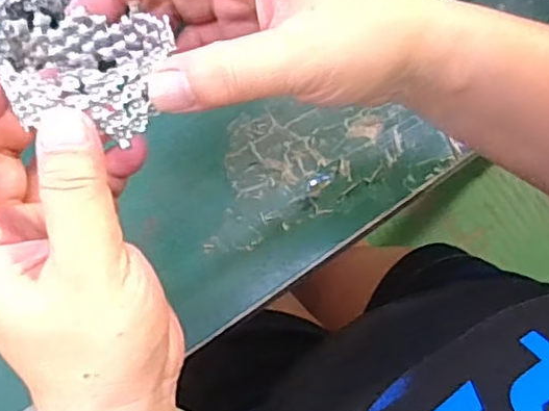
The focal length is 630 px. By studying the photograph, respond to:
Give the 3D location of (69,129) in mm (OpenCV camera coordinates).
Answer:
(-66, -25, 214)

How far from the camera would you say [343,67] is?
21.8cm

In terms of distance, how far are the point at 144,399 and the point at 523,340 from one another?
14.0 centimetres

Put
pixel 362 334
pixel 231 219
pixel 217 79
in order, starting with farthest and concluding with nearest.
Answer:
pixel 362 334, pixel 231 219, pixel 217 79

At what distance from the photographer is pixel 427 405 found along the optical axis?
0.236 m

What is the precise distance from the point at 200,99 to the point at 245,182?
14.8 cm

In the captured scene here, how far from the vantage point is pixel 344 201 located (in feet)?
1.161

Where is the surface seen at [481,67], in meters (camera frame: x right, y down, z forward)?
(0.081, -0.054, 0.237)

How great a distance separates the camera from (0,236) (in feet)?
0.725

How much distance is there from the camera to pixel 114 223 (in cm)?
21.6

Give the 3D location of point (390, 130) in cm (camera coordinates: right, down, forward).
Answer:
(6.8, -4.4, 36.1)

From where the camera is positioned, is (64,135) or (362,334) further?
(362,334)

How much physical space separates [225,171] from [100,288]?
0.169 meters

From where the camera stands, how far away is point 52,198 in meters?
0.210

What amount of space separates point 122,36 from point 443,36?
0.127m

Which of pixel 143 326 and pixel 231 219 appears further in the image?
pixel 231 219

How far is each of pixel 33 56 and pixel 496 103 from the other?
183 millimetres

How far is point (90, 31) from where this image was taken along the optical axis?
260 millimetres

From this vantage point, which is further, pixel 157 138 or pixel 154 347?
pixel 157 138

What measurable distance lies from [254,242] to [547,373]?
181mm

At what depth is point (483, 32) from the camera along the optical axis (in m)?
0.234

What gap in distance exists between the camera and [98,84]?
21.2 centimetres

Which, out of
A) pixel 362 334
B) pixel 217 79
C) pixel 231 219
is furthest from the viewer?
pixel 362 334
